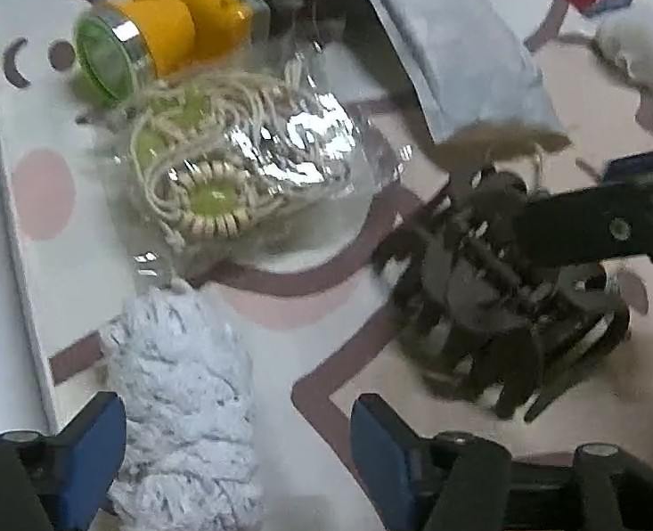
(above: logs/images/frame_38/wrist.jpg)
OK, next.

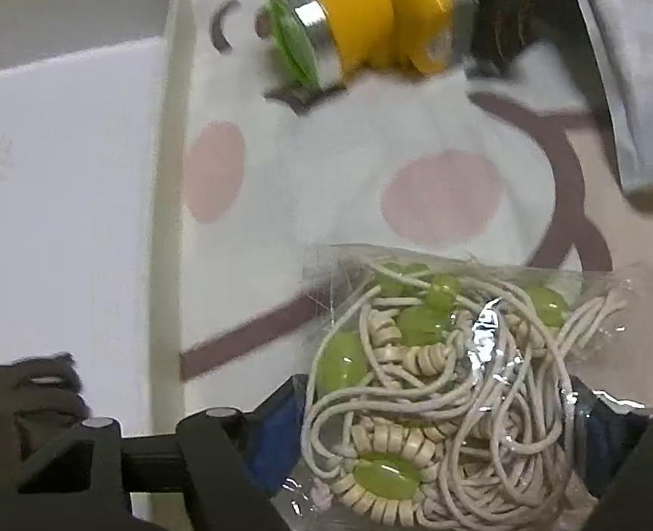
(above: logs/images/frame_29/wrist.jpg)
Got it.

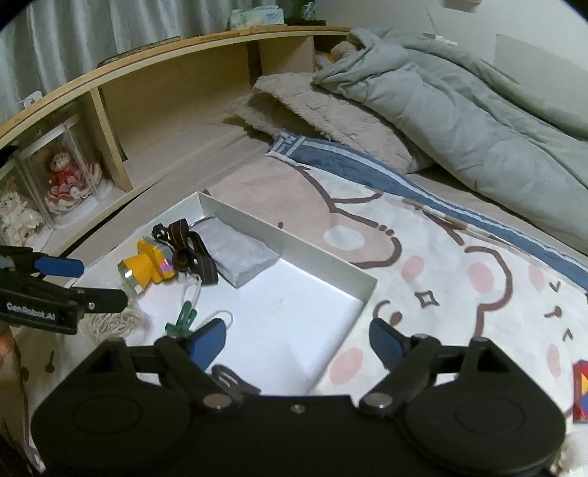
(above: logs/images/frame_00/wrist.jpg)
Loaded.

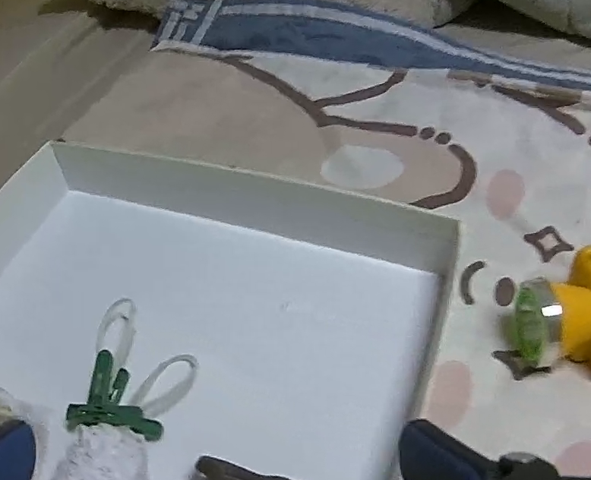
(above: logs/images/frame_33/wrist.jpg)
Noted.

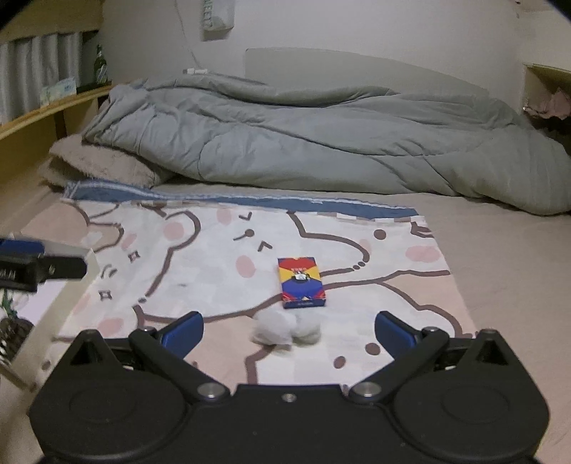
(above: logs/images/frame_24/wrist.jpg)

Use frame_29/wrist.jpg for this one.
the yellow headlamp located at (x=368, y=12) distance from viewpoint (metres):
0.214
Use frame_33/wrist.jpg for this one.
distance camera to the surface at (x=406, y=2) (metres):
0.561
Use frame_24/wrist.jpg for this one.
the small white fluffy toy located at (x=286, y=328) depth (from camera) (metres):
0.293
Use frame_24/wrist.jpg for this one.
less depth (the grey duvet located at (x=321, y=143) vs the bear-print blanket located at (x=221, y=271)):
bear-print blanket
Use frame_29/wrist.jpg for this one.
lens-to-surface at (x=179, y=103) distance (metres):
0.229
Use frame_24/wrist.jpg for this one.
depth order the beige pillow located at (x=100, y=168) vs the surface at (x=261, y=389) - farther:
beige pillow located at (x=100, y=168)
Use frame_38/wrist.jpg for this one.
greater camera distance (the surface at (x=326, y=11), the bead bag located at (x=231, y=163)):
surface at (x=326, y=11)
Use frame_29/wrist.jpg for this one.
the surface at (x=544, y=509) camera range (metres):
0.122
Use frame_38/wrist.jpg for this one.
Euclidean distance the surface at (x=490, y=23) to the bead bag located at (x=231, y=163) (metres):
0.154
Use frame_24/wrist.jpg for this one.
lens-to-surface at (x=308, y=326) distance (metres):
0.298
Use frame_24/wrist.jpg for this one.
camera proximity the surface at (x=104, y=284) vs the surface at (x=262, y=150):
surface at (x=104, y=284)
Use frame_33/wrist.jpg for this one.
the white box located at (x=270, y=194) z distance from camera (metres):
0.376
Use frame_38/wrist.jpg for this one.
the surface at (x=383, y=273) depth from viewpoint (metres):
0.255
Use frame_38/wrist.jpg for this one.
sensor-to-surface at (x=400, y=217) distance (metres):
0.270
